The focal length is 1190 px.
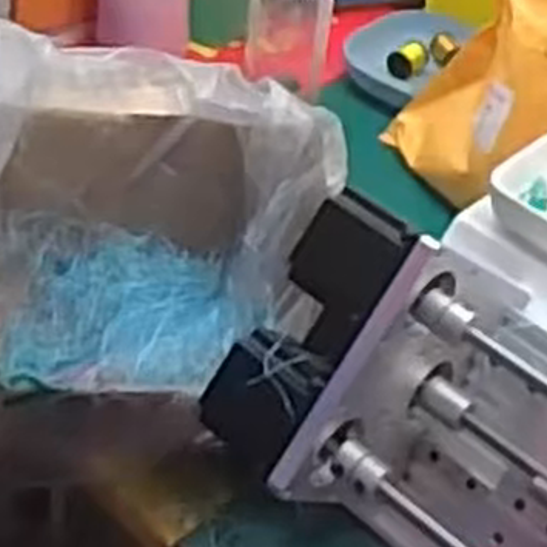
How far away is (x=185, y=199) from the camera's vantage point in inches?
30.56

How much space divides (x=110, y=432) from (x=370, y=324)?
0.670 feet

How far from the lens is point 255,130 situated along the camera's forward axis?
0.74m

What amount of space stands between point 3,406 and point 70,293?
0.10 metres

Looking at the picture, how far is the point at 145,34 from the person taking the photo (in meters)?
1.04

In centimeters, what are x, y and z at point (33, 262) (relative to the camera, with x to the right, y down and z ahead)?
(-15.2, -0.7, 76.6)

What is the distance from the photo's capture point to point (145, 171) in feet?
2.51

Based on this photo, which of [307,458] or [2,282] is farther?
[2,282]

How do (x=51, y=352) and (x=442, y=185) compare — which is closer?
(x=51, y=352)

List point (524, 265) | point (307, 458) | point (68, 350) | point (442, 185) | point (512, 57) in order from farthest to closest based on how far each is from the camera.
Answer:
point (442, 185), point (512, 57), point (68, 350), point (524, 265), point (307, 458)

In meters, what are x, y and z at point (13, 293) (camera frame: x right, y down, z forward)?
(-0.162, 0.012, 0.756)

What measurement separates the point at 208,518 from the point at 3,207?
0.23 m

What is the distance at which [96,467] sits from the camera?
27.46 inches

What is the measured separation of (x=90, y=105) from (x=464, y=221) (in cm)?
24.2

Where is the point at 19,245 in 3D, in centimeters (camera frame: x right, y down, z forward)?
(-16.0, -1.8, 76.3)

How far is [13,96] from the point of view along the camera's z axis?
686mm

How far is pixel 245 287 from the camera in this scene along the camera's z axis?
745mm

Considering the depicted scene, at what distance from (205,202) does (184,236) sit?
0.098 ft

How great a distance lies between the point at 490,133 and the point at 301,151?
18.1 centimetres

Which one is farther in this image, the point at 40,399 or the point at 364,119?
the point at 364,119

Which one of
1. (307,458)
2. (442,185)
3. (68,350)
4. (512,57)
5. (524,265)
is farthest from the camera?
(442,185)

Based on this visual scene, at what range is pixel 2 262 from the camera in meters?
0.76

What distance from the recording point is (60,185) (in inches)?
30.09
